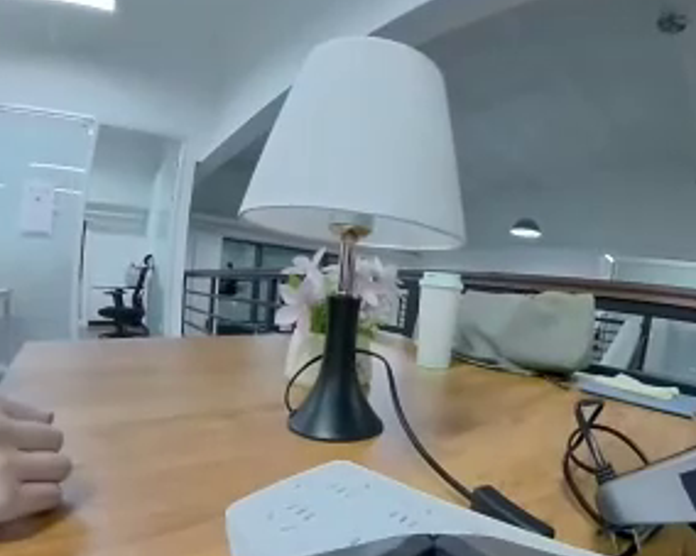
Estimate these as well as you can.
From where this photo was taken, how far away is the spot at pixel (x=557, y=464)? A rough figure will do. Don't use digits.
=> two hundred sixty-seven millimetres
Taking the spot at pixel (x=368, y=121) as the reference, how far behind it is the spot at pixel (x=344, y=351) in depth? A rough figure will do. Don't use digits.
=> seventy millimetres
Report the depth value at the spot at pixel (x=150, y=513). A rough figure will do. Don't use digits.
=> one hundred ninety-six millimetres
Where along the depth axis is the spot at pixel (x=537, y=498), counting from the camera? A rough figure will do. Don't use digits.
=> two hundred thirteen millimetres
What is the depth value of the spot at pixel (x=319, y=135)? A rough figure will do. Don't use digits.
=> two hundred ninety-two millimetres
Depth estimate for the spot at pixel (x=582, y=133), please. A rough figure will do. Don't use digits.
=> three thousand five hundred sixty-six millimetres
